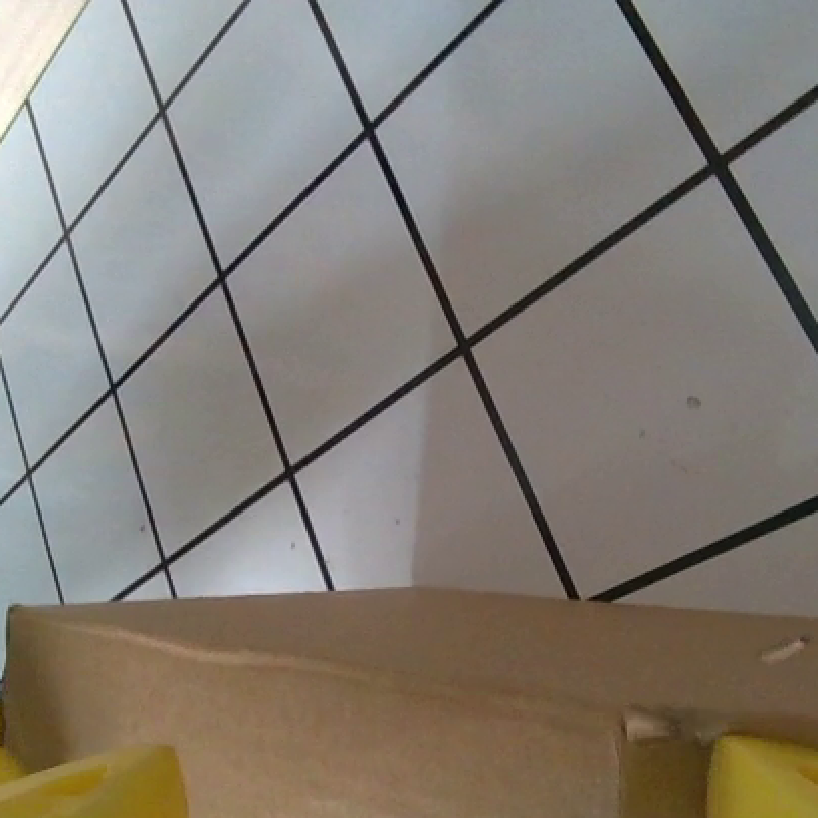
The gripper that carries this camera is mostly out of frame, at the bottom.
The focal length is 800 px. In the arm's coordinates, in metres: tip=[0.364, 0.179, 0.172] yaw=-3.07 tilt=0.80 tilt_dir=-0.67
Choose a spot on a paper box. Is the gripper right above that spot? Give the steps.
Paper box: at (348, 764)
Where the gripper would land: (480, 768)
Offset right in the picture ≈ -0.022 m
Offset up in the picture ≈ -0.003 m
Picture right, in the arm's axes = (cos(yaw), sin(yaw)) = (cos(-3.07), sin(-3.07)) = (-0.997, -0.072)
Picture up, in the arm's axes = (-sin(yaw), cos(yaw)) = (0.072, -0.997)
Move = offset right × picture right + offset up × picture up = -0.022 × (-0.997, -0.072) + (-0.003) × (0.072, -0.997) = (0.022, 0.005) m
Target = tip + move = (0.364, 0.179) + (0.022, 0.005) = (0.386, 0.184) m
Distance to move = √(0.022² + 0.005²) = 0.023 m
Lined up (within 0.02 m)? 0.023 ≥ 0.02, so no
